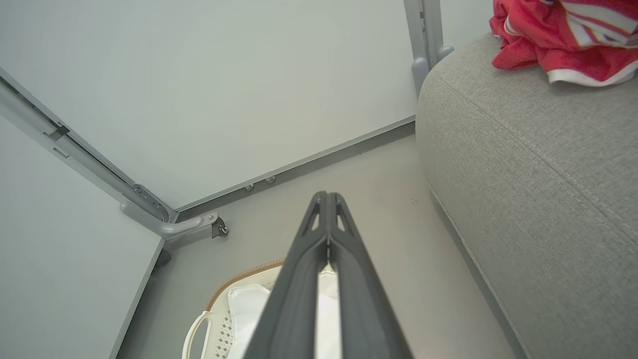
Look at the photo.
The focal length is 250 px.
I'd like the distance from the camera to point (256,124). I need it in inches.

It's about 28.0in away.

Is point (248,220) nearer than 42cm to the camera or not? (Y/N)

N

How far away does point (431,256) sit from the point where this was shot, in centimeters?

Its depth is about 50.3cm.

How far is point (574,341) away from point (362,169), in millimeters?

Approximately 610mm.

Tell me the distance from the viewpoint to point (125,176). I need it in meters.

The camera is 0.794m from point (125,176).

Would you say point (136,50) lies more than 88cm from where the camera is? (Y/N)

N

